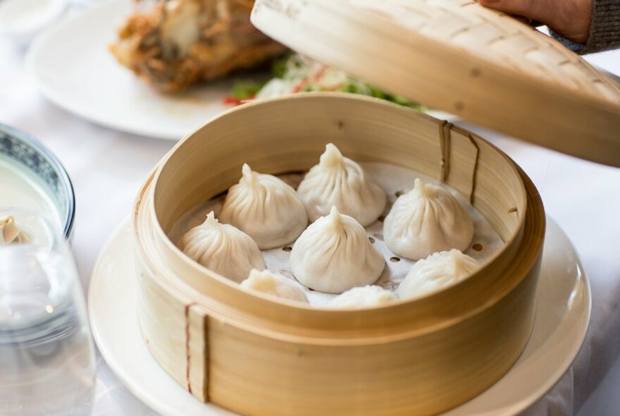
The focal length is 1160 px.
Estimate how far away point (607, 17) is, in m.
0.642
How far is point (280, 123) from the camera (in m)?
0.666
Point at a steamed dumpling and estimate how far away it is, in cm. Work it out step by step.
Position in the image: (335, 255)
Edges: (292, 250), (384, 261)
Size in the image = √((384 − 292)² + (261 − 250)²) = 93 px
Physical size ≈ 4.9 cm
Depth = focal length × physical size ÷ size in the image = 1160 × 4.9 ÷ 93 = 61.1 cm
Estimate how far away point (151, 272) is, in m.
0.544
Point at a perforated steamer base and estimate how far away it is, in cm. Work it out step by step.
Position in the image: (374, 230)
Edges: (168, 235), (492, 227)
Size in the image = √((492 − 168)² + (235 − 227)²) = 324 px
Physical size ≈ 18.0 cm
Depth = focal length × physical size ÷ size in the image = 1160 × 18.0 ÷ 324 = 64.4 cm
